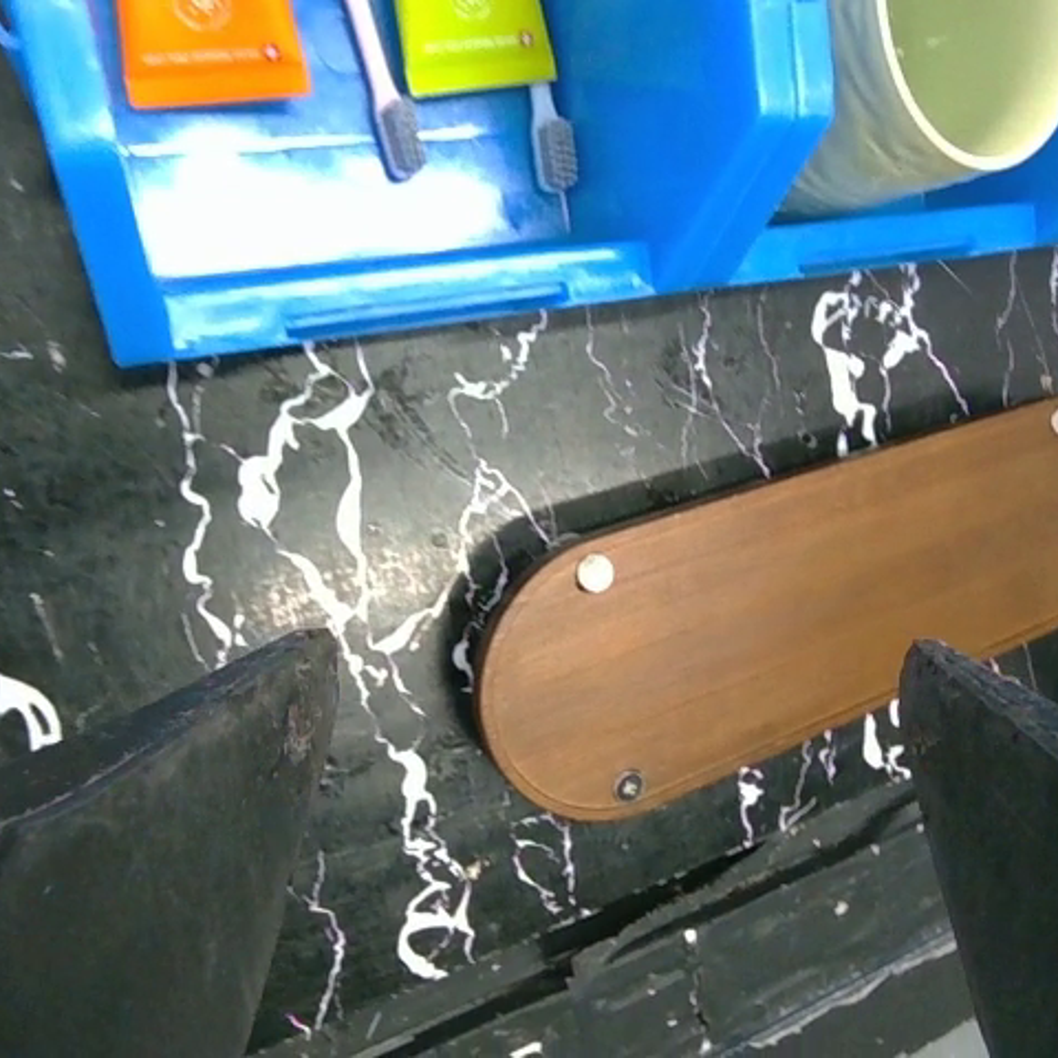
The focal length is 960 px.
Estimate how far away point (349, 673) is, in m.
0.31
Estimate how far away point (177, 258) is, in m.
0.26
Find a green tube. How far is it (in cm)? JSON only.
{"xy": [472, 42], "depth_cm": 27.5}
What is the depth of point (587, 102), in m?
0.28
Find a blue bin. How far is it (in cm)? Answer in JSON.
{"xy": [258, 247], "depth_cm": 27.2}
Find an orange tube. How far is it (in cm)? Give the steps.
Position in the image: (208, 49)
Edge pixels: (122, 55), (303, 55)
Size in the image = 303 - 122 = 181 px
True size ≈ 4.5 cm
Distance = focal length · true size / size in the image = 960 · 4.5 / 181 = 23.9 cm
